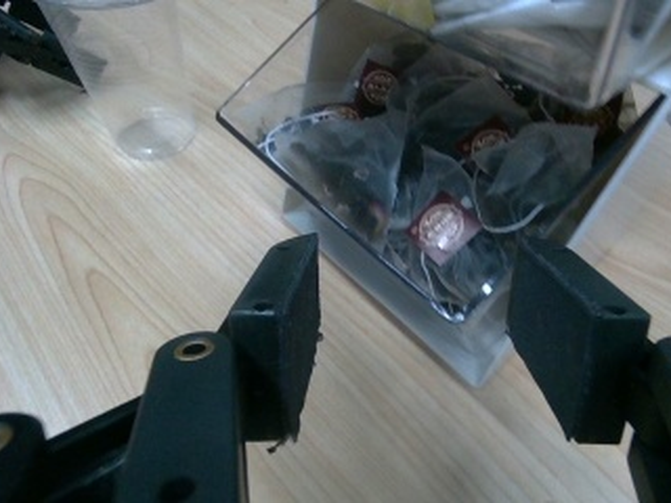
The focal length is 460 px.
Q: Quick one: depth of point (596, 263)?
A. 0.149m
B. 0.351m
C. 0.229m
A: C.
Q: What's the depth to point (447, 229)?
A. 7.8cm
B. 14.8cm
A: B.
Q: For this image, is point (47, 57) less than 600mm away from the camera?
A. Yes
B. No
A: A.
